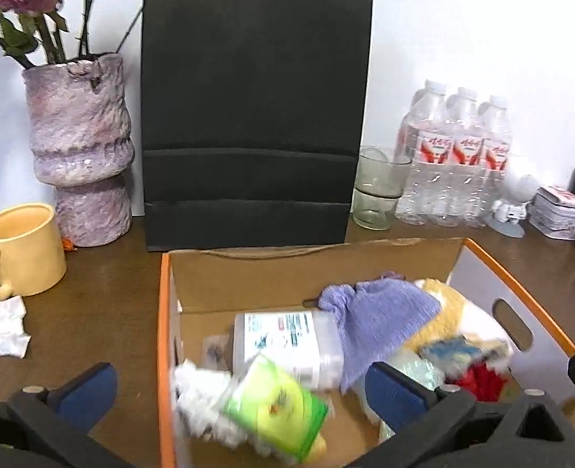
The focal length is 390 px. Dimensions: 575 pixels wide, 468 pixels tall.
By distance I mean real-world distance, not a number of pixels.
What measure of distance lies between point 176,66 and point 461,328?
0.388 m

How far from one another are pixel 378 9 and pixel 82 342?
0.564 m

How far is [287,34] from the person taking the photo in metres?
0.394

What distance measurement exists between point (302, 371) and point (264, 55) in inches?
12.81

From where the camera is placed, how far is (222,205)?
0.467 meters

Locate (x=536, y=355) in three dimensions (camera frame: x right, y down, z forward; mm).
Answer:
(241, 107, 305)

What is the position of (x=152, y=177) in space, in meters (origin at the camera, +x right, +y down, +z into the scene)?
(-0.155, -0.068, 0.433)

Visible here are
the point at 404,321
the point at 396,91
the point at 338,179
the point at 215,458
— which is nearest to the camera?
the point at 215,458

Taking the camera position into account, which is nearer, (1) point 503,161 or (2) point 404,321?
(2) point 404,321

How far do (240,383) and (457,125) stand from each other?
1.654 feet

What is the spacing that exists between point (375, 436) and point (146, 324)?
0.234m

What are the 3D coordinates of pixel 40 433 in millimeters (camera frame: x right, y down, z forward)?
(-51, 41, 62)

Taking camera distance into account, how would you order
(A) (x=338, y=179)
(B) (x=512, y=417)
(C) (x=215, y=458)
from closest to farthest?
(B) (x=512, y=417) → (C) (x=215, y=458) → (A) (x=338, y=179)

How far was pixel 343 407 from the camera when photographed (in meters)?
0.288

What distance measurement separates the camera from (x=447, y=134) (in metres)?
0.544

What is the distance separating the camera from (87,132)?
0.390 metres

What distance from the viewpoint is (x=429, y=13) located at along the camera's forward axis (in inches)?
19.61

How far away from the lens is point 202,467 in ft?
0.757

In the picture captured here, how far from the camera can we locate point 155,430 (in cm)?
25.3

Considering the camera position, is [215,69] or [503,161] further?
[503,161]

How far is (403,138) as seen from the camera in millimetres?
579

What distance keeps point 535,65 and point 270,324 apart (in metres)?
0.653

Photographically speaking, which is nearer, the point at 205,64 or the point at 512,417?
the point at 512,417
